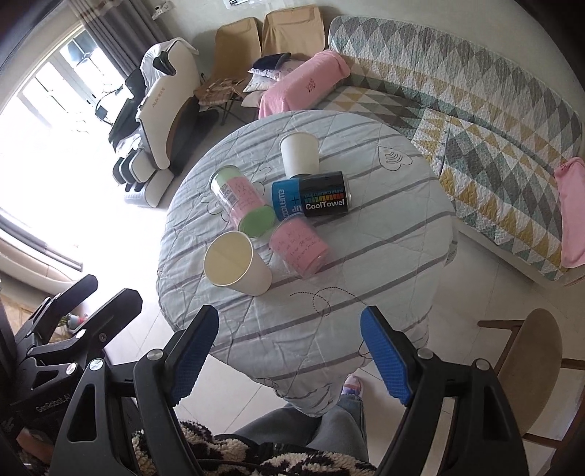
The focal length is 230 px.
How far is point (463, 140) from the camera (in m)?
0.685
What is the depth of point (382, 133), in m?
0.384
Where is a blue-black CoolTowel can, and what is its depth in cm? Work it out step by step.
Location: (321, 194)
Edges: (272, 200), (349, 191)
Size in the image = √((349 − 272)² + (200 − 191)²) = 78 px
True size ≈ 10.9 cm
Depth = focal length × true size / size in the image = 230 × 10.9 / 78 = 32.1 cm
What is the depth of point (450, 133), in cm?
72.0
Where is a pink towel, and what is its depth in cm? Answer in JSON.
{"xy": [311, 81], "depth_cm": 86.0}
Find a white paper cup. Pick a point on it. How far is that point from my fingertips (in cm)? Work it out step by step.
Where the fingertips would meet: at (290, 313), depth ≈ 12.9 cm
White paper cup: at (232, 265), depth ≈ 28.6 cm
Forward = object depth − fingertip depth = 28.6 − 12.9 = 15.7 cm
Right of the fingertips ≈ -7.3 cm
Down from the fingertips ≈ -1.8 cm
Total distance = √(forward² + right² + down²) = √(15.7² + (-7.3)² + (-1.8)²) = 17.4 cm
